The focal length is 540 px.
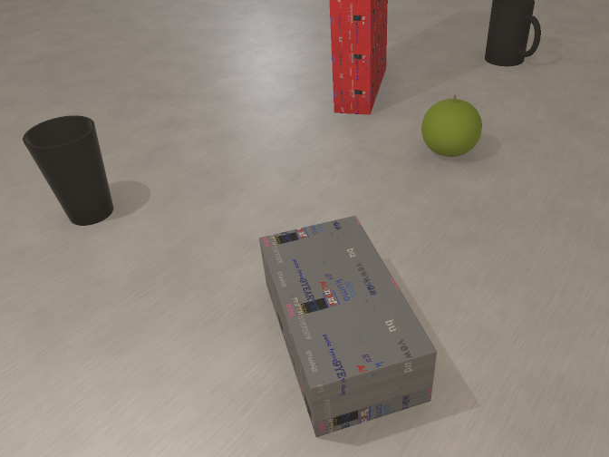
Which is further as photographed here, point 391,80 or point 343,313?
point 391,80

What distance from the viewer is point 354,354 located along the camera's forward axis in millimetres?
394

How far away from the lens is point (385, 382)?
39.6 cm

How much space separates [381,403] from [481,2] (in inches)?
43.22

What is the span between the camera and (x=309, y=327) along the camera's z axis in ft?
1.369

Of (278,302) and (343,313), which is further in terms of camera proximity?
(278,302)

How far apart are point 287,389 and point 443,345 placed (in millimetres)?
142

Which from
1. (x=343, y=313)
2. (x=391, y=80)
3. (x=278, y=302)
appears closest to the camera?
(x=343, y=313)

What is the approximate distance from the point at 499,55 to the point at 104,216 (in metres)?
0.700

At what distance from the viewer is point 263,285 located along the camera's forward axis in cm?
55.0

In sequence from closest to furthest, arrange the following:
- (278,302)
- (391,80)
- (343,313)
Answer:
(343,313), (278,302), (391,80)

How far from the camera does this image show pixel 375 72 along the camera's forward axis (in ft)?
2.736

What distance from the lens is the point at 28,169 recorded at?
76.6 centimetres

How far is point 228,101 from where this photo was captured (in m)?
0.896

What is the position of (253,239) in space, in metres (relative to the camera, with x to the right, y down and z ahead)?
(-0.057, 0.013, 0.608)

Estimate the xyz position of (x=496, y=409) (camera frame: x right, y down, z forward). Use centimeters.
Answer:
(15.2, 14.3, 42.0)

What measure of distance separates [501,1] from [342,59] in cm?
35.7

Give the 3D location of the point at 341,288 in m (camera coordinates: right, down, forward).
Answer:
(0.031, 0.050, 0.448)

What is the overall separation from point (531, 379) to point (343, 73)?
517 mm

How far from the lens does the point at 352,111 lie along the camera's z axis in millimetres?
828

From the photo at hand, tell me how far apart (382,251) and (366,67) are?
32.8cm

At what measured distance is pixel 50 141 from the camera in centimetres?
63.4
